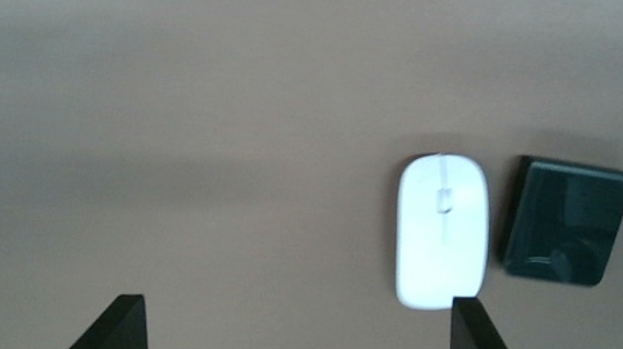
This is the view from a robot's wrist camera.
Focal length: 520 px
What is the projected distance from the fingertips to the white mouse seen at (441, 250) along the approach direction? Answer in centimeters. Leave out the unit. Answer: 16.8
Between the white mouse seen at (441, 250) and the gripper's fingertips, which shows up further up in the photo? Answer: the white mouse seen at (441, 250)
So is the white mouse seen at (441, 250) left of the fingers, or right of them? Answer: right
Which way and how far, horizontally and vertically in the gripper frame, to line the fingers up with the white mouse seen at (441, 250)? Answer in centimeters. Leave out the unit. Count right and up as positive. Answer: (8.1, -3.1)
